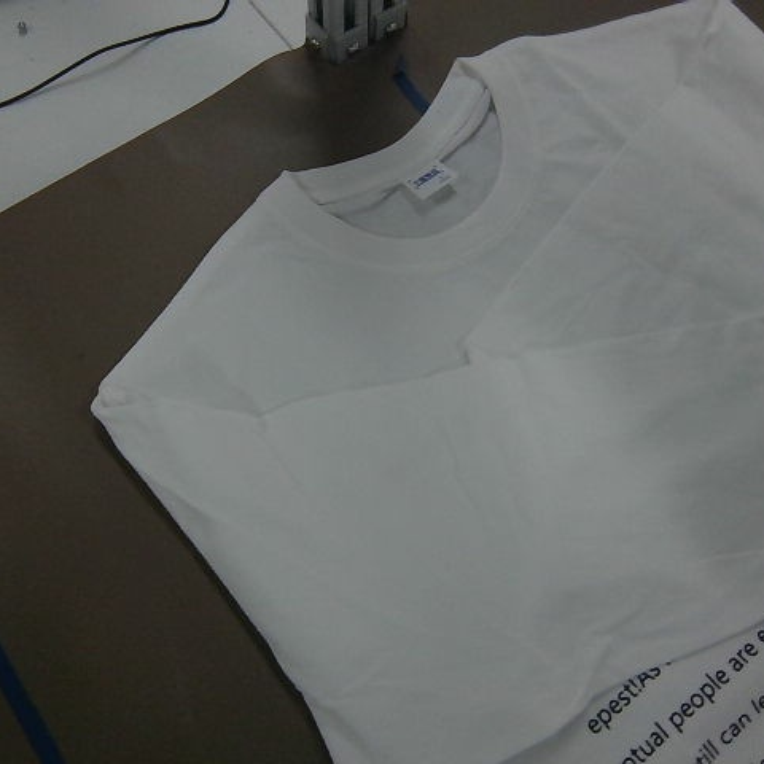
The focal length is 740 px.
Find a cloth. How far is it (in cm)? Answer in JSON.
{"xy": [505, 438], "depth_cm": 41.8}
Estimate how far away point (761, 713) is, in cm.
36.9
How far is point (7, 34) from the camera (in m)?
0.657
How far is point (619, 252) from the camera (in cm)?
46.2
